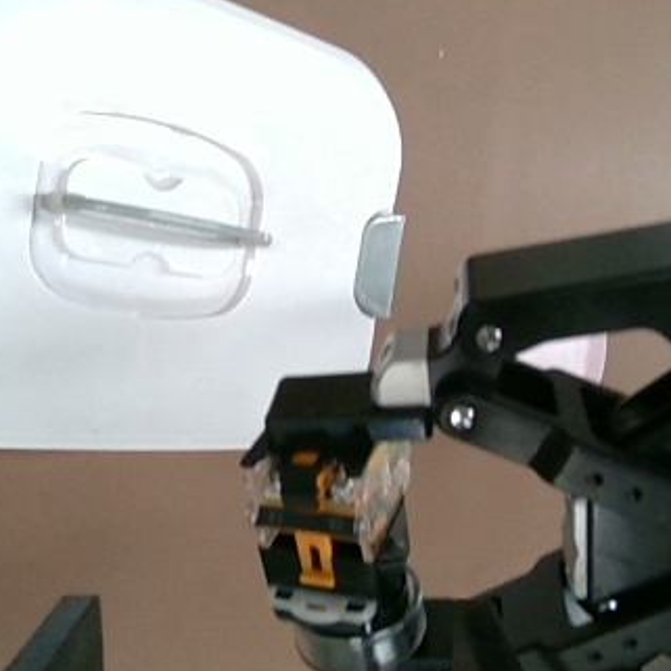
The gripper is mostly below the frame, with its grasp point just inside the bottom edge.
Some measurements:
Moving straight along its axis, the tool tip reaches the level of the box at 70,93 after 224 mm.
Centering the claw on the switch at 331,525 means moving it 12 mm to the right and 16 mm up.
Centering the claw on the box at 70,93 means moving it 109 mm to the left and 164 mm up.
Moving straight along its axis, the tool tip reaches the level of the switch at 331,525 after 40 mm.
